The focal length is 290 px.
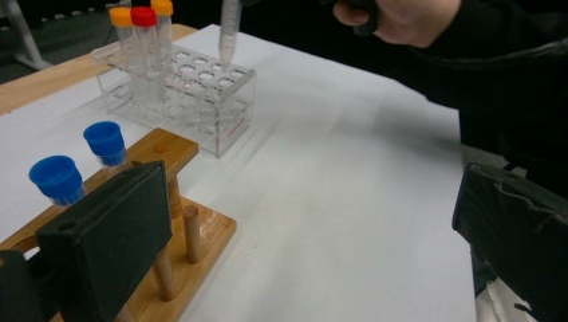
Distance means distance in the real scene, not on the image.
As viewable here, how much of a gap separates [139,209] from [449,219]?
314 mm

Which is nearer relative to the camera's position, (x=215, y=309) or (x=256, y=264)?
(x=215, y=309)

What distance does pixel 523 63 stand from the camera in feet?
0.943

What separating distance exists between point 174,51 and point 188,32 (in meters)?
0.308

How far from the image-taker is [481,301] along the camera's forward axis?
0.244m

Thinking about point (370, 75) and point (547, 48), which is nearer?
point (547, 48)

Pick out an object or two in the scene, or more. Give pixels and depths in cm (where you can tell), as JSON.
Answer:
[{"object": "wooden rack", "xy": [161, 146], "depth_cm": 19.5}, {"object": "clear plastic rack", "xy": [221, 114]}, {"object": "red cap", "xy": [142, 16], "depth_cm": 25.4}]

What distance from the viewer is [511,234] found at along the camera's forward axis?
6.9 centimetres

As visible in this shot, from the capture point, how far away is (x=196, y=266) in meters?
0.211

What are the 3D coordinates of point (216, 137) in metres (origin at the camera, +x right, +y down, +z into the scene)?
(-0.070, -0.025, 0.301)

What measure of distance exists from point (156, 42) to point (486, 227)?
0.977 ft

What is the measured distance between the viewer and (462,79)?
1.044 ft

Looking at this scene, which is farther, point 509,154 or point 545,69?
point 509,154

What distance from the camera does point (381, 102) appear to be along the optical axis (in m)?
0.463

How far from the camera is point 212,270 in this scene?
226 millimetres

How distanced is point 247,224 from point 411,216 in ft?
0.549

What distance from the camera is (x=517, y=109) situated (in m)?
0.322

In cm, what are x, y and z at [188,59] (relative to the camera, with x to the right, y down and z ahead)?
(-10.7, -11.4, 32.5)
